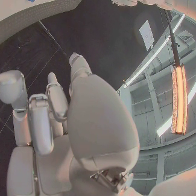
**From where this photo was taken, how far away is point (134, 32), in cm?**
90.0 cm

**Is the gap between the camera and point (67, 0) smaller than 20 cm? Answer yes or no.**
no

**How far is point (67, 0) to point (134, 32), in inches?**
35.9 in

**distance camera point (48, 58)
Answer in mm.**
690 mm

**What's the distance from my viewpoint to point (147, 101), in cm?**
251.0 cm

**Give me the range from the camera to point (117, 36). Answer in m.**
0.891 m

